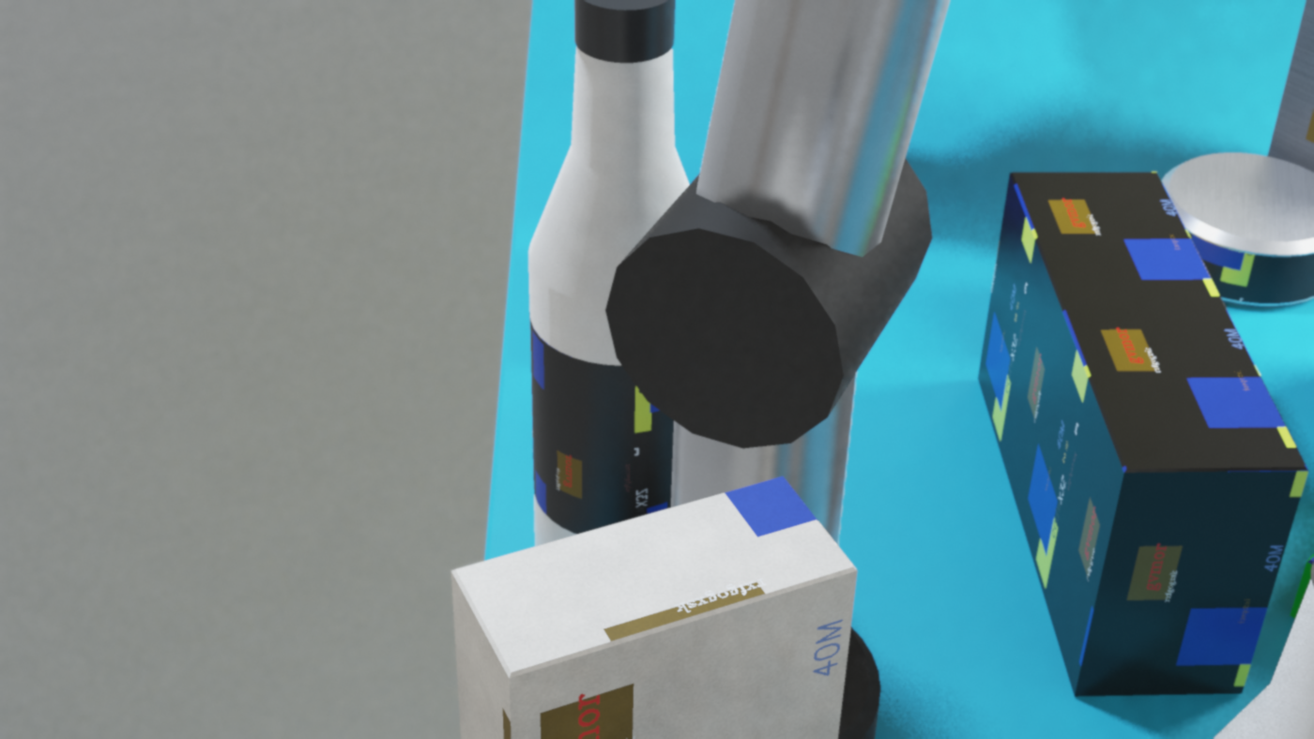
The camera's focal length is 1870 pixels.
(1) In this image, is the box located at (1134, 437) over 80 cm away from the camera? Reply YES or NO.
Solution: NO
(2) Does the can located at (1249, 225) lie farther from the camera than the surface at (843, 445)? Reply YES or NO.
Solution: YES
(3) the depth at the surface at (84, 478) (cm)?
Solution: 211.2 cm
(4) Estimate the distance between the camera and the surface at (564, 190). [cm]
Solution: 58.2 cm
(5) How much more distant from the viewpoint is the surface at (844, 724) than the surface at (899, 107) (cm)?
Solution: 12.9 cm
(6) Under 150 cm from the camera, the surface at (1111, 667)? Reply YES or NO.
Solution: YES
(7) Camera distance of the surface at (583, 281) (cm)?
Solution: 58.2 cm
